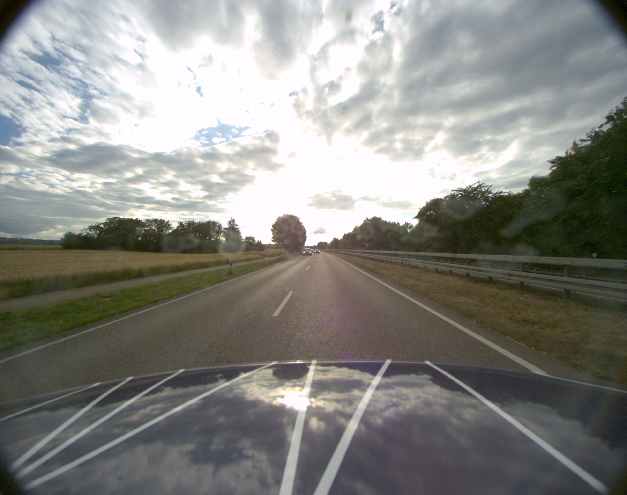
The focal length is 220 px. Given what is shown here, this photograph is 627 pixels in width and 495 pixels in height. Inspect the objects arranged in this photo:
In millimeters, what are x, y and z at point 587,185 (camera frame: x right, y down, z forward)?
(15590, -3700, 12601)

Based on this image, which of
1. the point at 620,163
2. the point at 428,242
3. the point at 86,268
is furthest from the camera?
the point at 428,242

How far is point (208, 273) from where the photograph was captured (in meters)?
21.5

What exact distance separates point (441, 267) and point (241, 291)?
9.94 meters

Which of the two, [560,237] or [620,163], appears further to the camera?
[560,237]

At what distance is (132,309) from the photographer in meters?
6.27

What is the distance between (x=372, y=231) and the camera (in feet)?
237

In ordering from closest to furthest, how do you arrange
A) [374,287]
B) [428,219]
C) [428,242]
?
[374,287] < [428,219] < [428,242]

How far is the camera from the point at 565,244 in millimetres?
16948

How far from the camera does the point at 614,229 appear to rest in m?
15.0

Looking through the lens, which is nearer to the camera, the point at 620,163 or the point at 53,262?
the point at 620,163

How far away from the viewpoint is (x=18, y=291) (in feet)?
34.5

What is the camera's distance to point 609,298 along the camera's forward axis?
190 inches

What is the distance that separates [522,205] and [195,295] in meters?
46.4

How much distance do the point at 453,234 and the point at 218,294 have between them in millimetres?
31067

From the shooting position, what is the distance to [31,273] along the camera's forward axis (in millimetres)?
14235

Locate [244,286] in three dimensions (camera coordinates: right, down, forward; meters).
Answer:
(-3.25, 1.68, 10.26)

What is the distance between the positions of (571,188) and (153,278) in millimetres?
30653

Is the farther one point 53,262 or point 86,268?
point 53,262

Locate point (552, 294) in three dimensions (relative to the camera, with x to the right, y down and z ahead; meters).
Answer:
(7.72, 1.45, 7.13)

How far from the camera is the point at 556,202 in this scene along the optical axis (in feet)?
51.8

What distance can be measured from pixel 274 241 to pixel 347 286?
58307mm

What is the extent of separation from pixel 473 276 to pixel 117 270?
71.3ft
